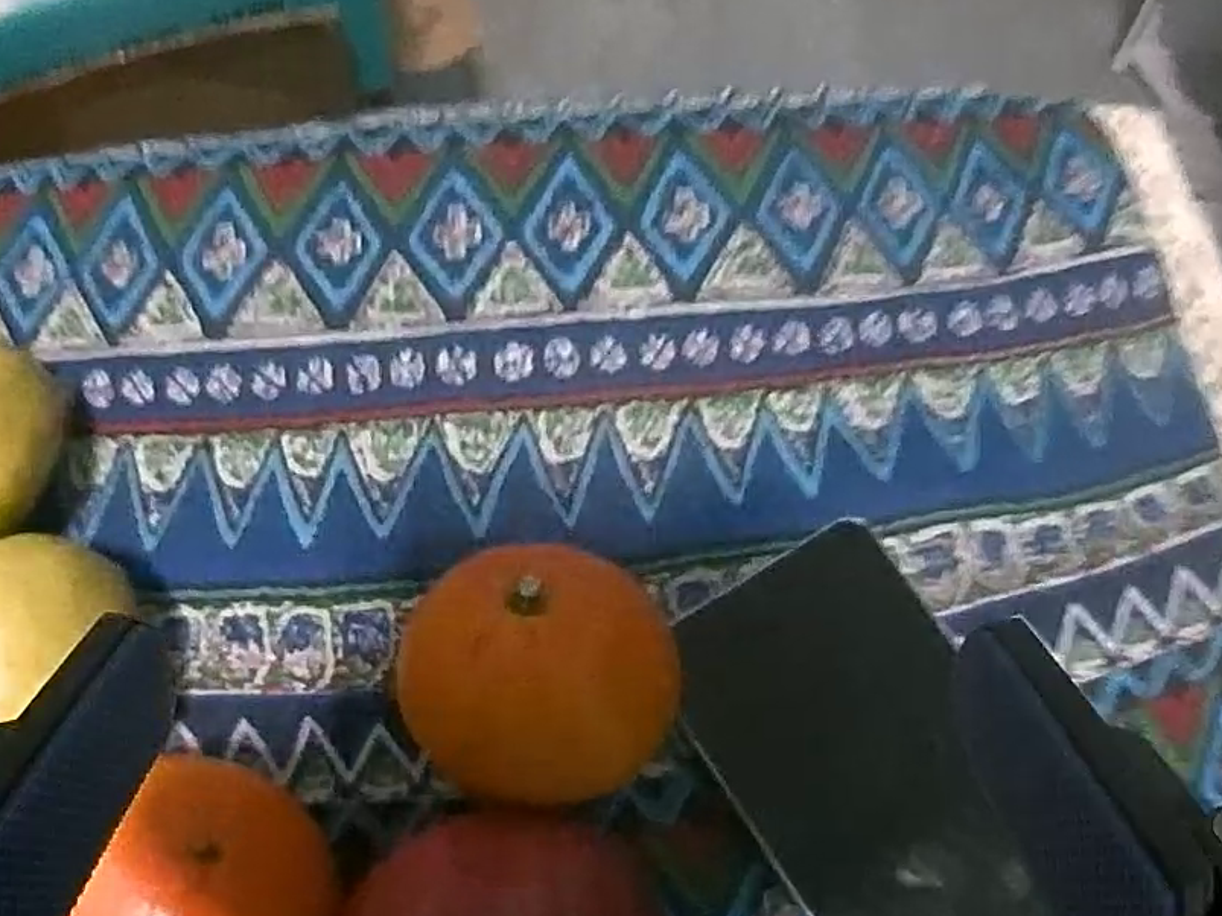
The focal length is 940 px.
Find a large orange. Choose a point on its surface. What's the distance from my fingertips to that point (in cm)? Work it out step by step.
Where the fingertips would meet: pixel (572, 623), depth ~ 12.9 cm
Large orange: pixel (540, 668), depth ~ 18.6 cm
Ahead = object depth - fingertip depth = 18.6 - 12.9 = 5.7 cm
Right of the fingertips ~ -0.6 cm
Down from the fingertips ~ 2.6 cm
Total distance = sqrt(ahead**2 + right**2 + down**2) = sqrt(5.7**2 + (-0.6)**2 + 2.6**2) = 6.3 cm
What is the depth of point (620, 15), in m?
0.903
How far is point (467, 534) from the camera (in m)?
0.255
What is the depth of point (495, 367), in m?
0.273
